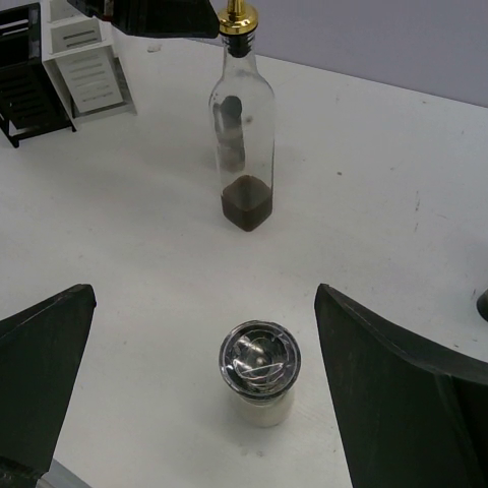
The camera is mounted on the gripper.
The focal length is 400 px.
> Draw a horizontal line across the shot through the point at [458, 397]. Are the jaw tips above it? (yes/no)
Yes.
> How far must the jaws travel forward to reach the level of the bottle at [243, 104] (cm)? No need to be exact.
I'd say 26 cm.
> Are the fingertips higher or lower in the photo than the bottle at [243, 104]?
In the photo, the fingertips appear lower than the bottle at [243, 104].
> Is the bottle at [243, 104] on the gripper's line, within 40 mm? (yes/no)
no
